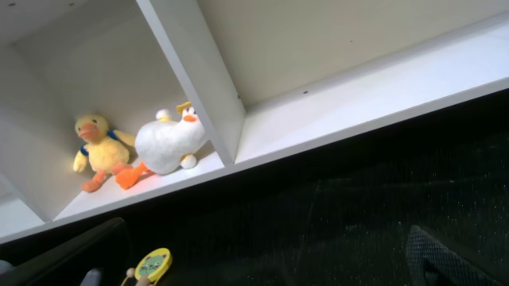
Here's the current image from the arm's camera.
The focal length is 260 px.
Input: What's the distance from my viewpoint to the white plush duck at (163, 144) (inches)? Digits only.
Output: 13.7
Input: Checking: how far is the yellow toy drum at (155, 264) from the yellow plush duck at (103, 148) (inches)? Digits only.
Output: 8.8
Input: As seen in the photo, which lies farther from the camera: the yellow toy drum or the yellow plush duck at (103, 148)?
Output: yellow plush duck
